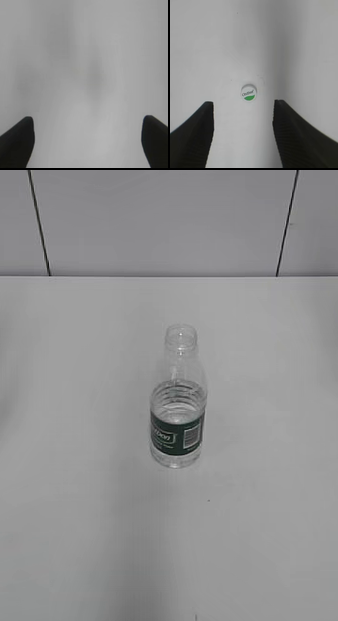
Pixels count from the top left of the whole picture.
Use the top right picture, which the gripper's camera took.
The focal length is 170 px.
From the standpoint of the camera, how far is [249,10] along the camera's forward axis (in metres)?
0.302

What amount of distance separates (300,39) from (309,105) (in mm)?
127

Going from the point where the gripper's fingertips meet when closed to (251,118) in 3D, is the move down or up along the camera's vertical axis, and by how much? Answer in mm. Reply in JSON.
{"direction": "down", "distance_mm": 48}

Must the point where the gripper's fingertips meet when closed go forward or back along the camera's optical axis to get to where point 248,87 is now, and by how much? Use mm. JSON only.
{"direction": "forward", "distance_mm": 201}

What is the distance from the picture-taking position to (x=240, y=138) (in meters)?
0.350

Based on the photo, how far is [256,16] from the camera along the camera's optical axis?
30.4cm

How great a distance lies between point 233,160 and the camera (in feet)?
1.178

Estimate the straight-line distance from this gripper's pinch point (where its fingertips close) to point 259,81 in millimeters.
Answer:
209

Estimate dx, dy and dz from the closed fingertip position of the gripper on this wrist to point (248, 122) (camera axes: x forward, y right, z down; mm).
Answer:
(222, -5, 55)

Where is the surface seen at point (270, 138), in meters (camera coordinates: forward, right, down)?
(0.351, 0.034, 0.109)

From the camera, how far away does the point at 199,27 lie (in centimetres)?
30.7

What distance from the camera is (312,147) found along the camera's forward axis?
6.9 cm

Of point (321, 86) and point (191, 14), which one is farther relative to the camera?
point (321, 86)

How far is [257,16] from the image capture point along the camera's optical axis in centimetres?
30.4

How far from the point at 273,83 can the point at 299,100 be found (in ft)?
0.199

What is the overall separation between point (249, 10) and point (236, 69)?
0.108 metres

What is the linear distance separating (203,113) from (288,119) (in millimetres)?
46

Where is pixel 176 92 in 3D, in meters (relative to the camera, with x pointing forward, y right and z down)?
(0.331, -0.151, 0.017)

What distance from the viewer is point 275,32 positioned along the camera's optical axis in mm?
311

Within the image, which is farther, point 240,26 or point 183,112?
point 183,112

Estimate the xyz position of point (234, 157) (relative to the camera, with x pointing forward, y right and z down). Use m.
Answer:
(0.358, -0.040, 0.151)

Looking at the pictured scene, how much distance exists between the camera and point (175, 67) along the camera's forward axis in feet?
1.054

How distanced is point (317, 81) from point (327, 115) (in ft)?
0.227

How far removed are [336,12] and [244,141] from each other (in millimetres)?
295

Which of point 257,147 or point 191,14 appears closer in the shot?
point 191,14
